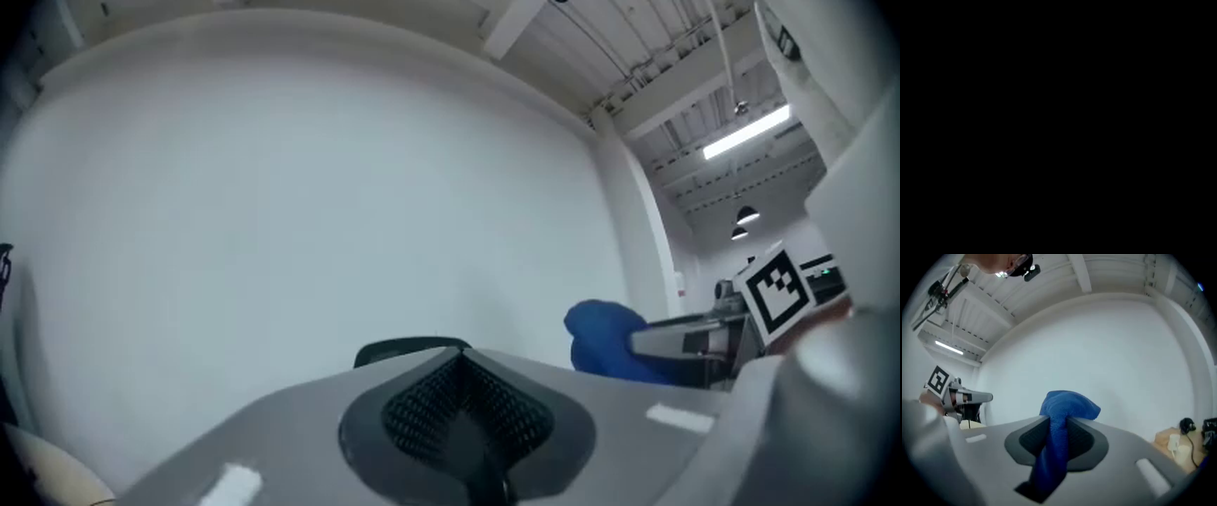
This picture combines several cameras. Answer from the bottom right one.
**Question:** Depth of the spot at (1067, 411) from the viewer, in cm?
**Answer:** Approximately 10.4 cm.

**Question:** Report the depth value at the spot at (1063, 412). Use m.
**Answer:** Estimated at 0.103 m.

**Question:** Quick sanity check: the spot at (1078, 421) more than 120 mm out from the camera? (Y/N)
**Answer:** N.

